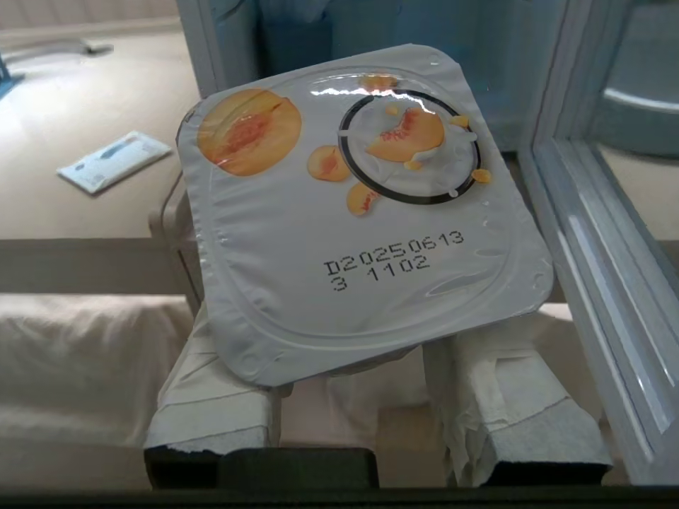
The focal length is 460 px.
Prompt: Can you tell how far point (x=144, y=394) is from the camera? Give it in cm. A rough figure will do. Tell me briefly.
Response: 83 cm or so.

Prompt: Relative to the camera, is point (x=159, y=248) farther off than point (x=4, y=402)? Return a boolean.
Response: false

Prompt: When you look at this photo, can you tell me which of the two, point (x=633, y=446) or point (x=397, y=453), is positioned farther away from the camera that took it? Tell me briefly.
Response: Point (x=397, y=453).

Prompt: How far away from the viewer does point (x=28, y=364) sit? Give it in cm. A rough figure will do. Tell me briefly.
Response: Close to 85 cm.

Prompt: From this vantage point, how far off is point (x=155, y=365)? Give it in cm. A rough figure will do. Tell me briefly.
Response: Maybe 80 cm.

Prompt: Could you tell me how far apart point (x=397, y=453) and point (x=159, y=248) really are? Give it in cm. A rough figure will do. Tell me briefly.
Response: Straight line: 58 cm.

